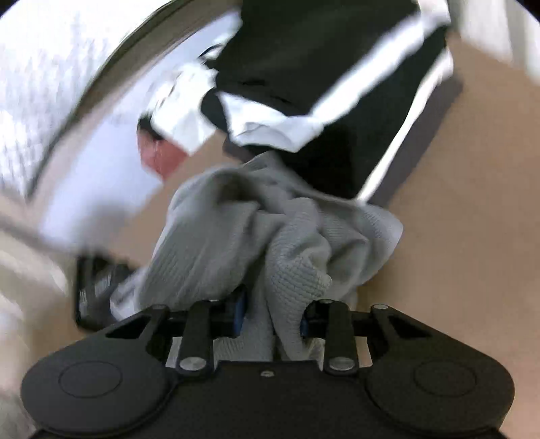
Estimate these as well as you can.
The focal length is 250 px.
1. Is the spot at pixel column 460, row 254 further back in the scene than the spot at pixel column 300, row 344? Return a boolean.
True
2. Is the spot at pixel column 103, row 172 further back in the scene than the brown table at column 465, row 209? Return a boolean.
True
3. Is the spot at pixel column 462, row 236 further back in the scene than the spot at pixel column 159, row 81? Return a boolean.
False
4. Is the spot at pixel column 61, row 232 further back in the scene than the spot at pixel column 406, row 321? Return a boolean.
True
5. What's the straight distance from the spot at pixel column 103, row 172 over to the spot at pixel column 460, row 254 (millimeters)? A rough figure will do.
Around 986 mm
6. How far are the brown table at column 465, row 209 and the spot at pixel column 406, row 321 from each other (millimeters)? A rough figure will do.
Around 261 mm
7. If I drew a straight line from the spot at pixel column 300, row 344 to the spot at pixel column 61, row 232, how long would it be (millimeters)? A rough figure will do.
Around 1121 mm
